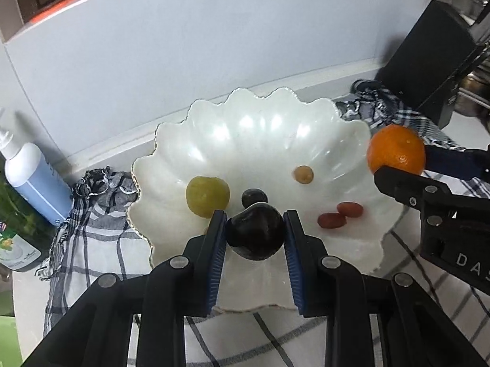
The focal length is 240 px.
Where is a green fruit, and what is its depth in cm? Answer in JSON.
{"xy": [207, 196], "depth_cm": 24.2}
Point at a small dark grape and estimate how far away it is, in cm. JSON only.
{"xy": [254, 196], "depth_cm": 25.9}
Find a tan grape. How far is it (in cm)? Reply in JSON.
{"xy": [303, 174], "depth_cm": 28.6}
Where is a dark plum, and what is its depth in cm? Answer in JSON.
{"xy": [255, 233], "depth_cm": 10.5}
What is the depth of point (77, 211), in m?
0.255
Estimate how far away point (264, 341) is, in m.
0.180
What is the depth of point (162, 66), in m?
0.269
